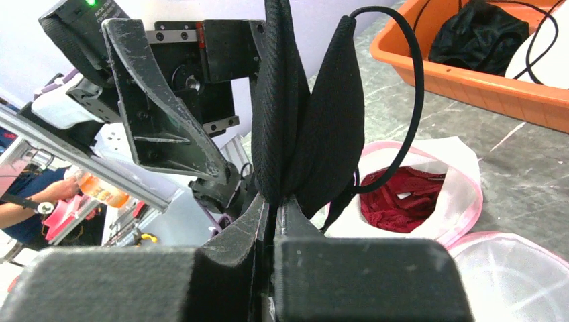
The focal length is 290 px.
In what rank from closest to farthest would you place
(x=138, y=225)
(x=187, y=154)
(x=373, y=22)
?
(x=187, y=154) → (x=373, y=22) → (x=138, y=225)

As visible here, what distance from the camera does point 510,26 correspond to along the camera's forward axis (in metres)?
0.444

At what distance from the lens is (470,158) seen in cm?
33.5

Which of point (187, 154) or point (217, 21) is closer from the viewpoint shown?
point (187, 154)

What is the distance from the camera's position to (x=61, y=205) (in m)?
1.134

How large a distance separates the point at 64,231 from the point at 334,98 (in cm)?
142.6

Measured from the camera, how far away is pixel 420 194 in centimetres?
38.1

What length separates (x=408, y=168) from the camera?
1.405 ft

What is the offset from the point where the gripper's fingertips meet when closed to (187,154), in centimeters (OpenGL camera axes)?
(-6.4, 2.2, -4.9)

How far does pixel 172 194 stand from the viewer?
870 millimetres

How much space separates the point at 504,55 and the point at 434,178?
229 mm

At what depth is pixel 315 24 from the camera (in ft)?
2.492

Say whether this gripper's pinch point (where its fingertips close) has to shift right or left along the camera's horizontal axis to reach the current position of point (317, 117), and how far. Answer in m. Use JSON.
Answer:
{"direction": "right", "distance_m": 0.018}

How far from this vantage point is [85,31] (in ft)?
0.766

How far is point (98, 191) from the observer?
95.0 cm

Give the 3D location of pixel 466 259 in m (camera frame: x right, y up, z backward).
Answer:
(0.197, -0.112, -0.321)

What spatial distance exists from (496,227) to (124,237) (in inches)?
37.17

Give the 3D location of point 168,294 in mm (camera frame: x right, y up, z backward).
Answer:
(-13, -14, -30)

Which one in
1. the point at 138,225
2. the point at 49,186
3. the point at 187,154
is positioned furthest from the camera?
the point at 49,186

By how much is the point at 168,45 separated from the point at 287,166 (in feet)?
0.528

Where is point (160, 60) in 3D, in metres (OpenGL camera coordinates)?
(-0.098, 0.075, -0.219)

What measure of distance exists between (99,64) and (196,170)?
15.1 centimetres

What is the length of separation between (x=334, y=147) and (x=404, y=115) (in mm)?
447

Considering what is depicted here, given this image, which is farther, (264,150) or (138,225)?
(138,225)

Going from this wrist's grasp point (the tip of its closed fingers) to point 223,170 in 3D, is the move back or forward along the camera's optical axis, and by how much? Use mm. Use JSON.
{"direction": "forward", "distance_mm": 31}

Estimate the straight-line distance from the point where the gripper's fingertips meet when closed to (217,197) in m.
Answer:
0.386

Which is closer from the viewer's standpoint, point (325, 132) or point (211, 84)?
point (325, 132)
